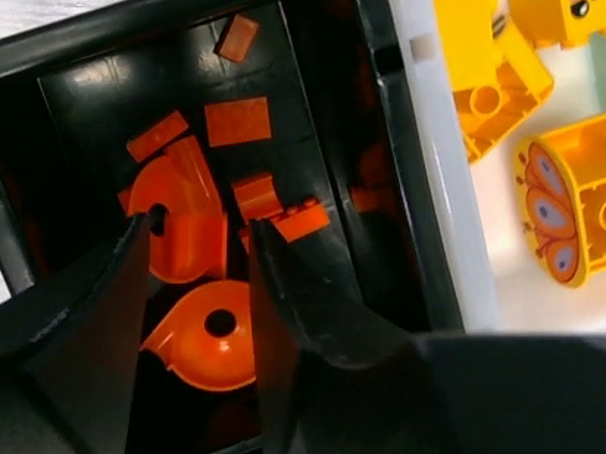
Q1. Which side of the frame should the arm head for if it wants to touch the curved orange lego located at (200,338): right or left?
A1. left

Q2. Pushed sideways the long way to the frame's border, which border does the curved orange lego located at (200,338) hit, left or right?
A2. right

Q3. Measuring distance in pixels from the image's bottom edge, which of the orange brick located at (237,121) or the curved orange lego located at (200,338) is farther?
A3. the orange brick

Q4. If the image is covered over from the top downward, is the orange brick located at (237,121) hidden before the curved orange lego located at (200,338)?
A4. yes

